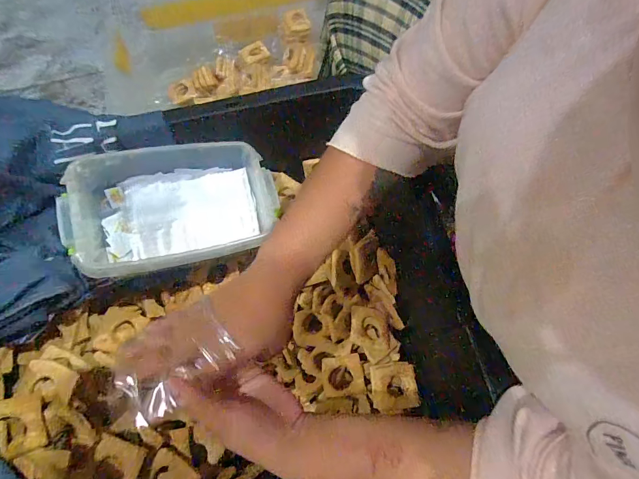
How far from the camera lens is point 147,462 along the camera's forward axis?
418mm

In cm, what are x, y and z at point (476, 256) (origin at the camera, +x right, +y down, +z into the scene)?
(10.7, 1.2, 24.7)

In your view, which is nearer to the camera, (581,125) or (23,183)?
(581,125)

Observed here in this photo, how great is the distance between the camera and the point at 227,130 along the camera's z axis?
47.5 centimetres

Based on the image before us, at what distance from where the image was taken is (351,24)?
1.449ft

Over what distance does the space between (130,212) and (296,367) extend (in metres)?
0.310

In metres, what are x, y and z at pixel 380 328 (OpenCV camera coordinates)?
(0.089, 0.130, 0.532)

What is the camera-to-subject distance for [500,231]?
22.2cm

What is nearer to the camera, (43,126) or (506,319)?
(506,319)

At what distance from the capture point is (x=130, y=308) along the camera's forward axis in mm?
504

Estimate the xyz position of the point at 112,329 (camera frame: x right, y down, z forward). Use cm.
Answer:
(-27.0, 11.8, 48.5)

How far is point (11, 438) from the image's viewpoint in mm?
359

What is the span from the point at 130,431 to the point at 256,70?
28.83 inches

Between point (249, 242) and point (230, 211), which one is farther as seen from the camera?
point (230, 211)

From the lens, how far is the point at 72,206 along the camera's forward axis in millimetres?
407

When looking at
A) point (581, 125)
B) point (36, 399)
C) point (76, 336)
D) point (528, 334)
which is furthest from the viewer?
point (76, 336)

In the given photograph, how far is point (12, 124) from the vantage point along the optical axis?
0.408m

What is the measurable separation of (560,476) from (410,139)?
0.848 feet

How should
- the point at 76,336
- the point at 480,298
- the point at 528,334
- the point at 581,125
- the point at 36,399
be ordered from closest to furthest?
1. the point at 581,125
2. the point at 528,334
3. the point at 480,298
4. the point at 36,399
5. the point at 76,336

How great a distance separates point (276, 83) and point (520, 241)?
2.451ft

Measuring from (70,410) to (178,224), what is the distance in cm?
23.7

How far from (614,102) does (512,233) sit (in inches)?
3.21

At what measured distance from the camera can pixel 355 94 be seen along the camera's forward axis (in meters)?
0.473
